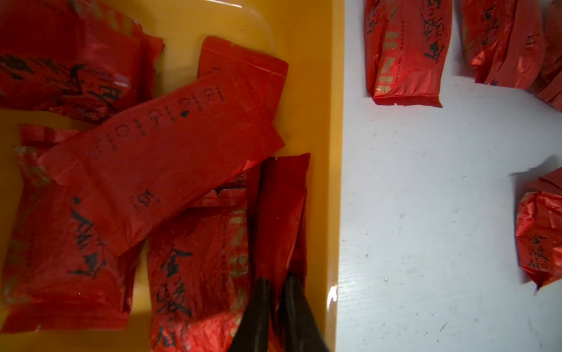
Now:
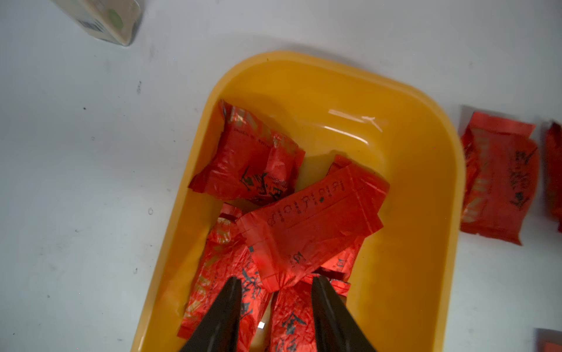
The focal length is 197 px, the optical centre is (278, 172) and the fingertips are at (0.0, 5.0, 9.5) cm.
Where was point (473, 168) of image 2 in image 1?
[382, 23]
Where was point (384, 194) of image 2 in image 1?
[282, 76]
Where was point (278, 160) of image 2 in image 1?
[97, 40]
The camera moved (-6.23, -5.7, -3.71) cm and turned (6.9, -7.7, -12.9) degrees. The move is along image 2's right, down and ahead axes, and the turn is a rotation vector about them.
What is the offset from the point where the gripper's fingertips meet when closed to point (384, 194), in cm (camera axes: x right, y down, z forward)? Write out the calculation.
Match in image 1: (282, 76)
Lens distortion: small
Without the rotation = (282, 76) rotated by (-6.9, 7.7, 12.9) degrees = (326, 108)
Parallax in y = 108 - 194 = -86 px
Pixels from centre = 108 - 172 = -64 px
Depth = (focal length · move down - pixels from centre · move ahead) / parallax = (197 · (-5.7) - (-64) · (-3.71)) / (-86) = (-1122.9 - 237.44) / (-86) = -1360.34 / (-86) = 15.8 cm
Right of the camera ≈ 8.6 cm
Down from the camera ≈ 1.6 cm
From the fingertips = (right, down, depth) - fingertips = (8.6, 1.6, 15.8) - (0.0, 5.0, 9.5) = (8.6, -3.4, 6.3) cm
Between the fingers? no
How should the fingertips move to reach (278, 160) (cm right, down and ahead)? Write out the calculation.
Match in image 1: (97, 40)
Lens distortion: small
Without the rotation = (97, 40) rotated by (-6.9, 7.7, 12.9) degrees = (176, 54)
Parallax in y = 54 - 160 = -106 px
Pixels from centre = 54 - 172 = -118 px
Depth = (focal length · move down - pixels from centre · move ahead) / parallax = (197 · (-5.7) - (-118) · (-3.71)) / (-106) = (-1122.9 - 437.78) / (-106) = -1560.68 / (-106) = 14.7 cm
Right of the camera = (x - centre x) · depth / focal length = (278 - 278) · 14.7 / 197 = 0.0 cm
Down from the camera = (y - centre y) · depth / focal length = (160 - 172) · 14.7 / 197 = -0.9 cm
From the fingertips = (right, down, depth) - fingertips = (0.0, -0.9, 14.7) - (0.0, 5.0, 9.5) = (0.0, -5.9, 5.2) cm
Between the fingers? no
